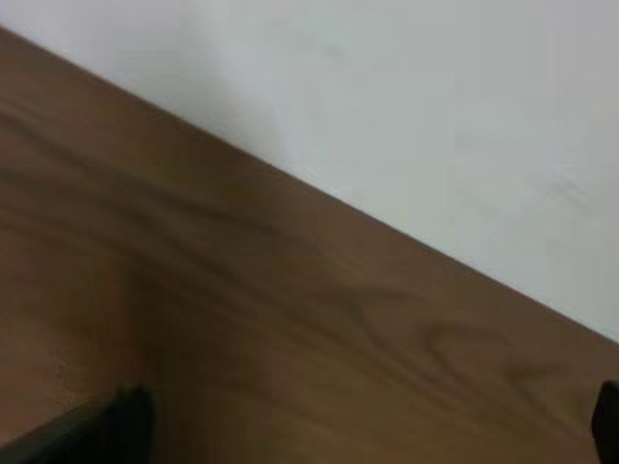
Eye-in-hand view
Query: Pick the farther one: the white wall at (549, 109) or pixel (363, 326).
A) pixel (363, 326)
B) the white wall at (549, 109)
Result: A
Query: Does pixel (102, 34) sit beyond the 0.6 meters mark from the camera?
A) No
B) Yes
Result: A
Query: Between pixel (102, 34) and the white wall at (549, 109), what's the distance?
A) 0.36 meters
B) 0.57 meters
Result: A
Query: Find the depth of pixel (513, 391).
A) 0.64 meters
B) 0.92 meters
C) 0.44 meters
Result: C
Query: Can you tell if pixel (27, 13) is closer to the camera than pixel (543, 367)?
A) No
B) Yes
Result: B
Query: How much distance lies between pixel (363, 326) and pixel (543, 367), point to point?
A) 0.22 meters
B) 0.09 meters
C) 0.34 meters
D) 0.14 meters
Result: A
